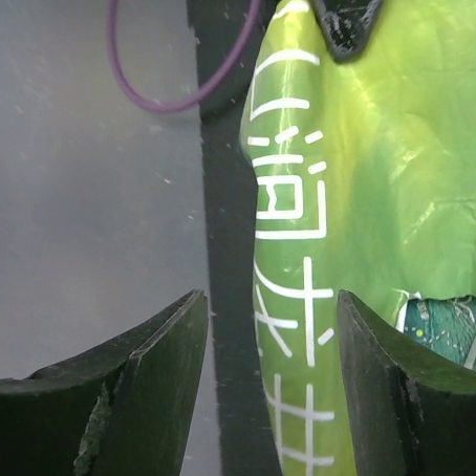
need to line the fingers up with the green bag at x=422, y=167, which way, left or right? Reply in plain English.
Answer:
Compared with the jaws, the green bag at x=422, y=167 is off to the right.
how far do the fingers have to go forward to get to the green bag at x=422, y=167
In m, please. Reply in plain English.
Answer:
In the gripper's forward direction, the gap from the tips to the green bag at x=422, y=167 measures 0.059m.
